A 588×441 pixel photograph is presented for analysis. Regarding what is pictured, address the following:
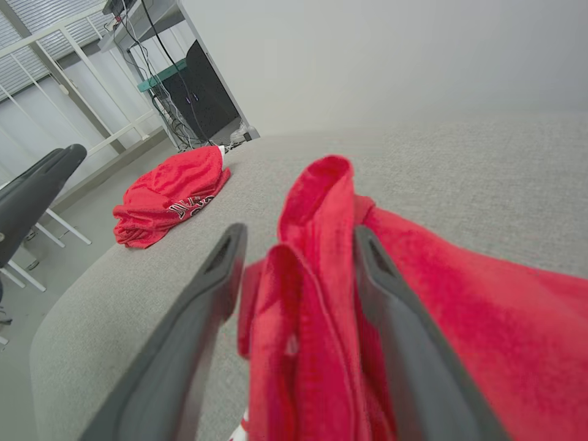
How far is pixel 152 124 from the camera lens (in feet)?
9.527

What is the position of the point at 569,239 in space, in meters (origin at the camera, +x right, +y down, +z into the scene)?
(0.150, 0.011, 0.153)

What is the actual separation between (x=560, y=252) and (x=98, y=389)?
0.334 metres

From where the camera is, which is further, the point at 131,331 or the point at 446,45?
the point at 446,45

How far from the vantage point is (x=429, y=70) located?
55.4cm

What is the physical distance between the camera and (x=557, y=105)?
0.456 metres

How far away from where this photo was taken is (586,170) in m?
0.184

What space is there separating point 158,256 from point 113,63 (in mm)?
3008

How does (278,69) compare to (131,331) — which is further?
(278,69)

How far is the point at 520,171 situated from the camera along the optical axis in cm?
20.9

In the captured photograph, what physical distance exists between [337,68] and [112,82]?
2750mm

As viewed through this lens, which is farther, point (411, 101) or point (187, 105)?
point (187, 105)

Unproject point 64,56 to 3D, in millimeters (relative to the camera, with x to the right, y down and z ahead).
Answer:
(-1905, -1366, 2422)

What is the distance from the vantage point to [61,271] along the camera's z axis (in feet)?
5.851

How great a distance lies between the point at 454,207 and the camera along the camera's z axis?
208mm

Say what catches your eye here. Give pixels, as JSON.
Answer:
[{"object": "garment", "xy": [316, 196]}]

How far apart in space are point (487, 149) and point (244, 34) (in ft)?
2.504

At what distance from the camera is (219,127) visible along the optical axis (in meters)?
1.931
